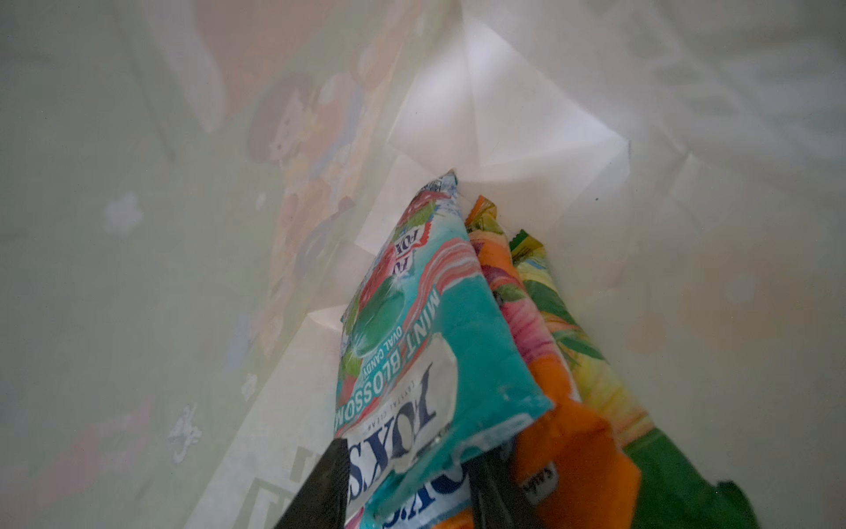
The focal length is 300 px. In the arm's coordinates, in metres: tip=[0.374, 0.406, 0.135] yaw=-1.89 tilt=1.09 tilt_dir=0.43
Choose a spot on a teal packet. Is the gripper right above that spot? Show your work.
Teal packet: at (421, 357)
Spot straight below the gripper: (404, 455)
Offset right in the image: about 0.005 m
Offset up in the image: about 0.028 m
Image right, in the arm's axes = (cos(yaw), sin(yaw)) = (cos(-1.89), sin(-1.89)) = (-0.314, -0.949)
Image up, in the arm's axes = (-sin(yaw), cos(yaw)) = (0.949, -0.314)
Move = offset right * image right + offset up * image up = 0.005 * (-0.314, -0.949) + 0.028 * (0.949, -0.314) = (0.025, -0.014) m
Goal = tip + move = (0.374, 0.406) + (0.025, -0.014) = (0.399, 0.392) m
Distance to move = sqrt(0.025^2 + (-0.014)^2) = 0.029 m
Lined up (within 0.02 m)? 0.029 >= 0.02, so no
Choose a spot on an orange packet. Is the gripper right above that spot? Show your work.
Orange packet: at (563, 440)
Spot straight below the gripper: (404, 455)
Offset right in the image: about 0.040 m
Offset up in the image: about 0.008 m
Image right, in the arm's axes = (cos(yaw), sin(yaw)) = (cos(-1.89), sin(-1.89)) = (-0.314, -0.949)
Image up, in the arm's axes = (-sin(yaw), cos(yaw)) = (0.949, -0.314)
Move = offset right * image right + offset up * image up = 0.040 * (-0.314, -0.949) + 0.008 * (0.949, -0.314) = (-0.005, -0.040) m
Goal = tip + move = (0.374, 0.406) + (-0.005, -0.040) = (0.369, 0.366) m
Distance to move = sqrt((-0.005)^2 + (-0.040)^2) = 0.040 m
Lined up (within 0.02 m)? 0.040 >= 0.02, so no
